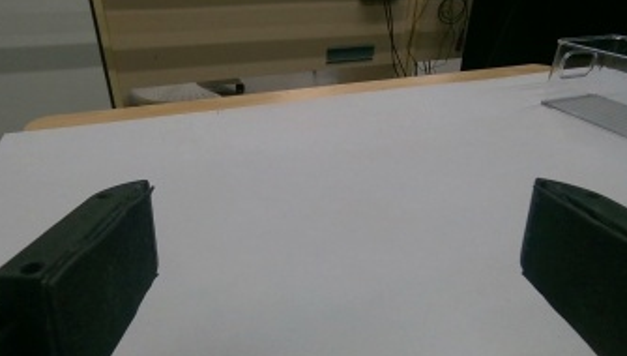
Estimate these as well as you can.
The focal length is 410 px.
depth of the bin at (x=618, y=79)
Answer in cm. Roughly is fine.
I'd estimate 41 cm.

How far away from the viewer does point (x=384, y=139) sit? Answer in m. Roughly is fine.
The depth is 0.39 m.

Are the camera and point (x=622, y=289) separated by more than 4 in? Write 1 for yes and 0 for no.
0

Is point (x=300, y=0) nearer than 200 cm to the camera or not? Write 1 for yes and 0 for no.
1

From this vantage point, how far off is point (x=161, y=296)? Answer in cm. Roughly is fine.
Its depth is about 21 cm.

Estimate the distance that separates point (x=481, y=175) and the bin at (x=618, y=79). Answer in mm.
My estimate is 208 mm.

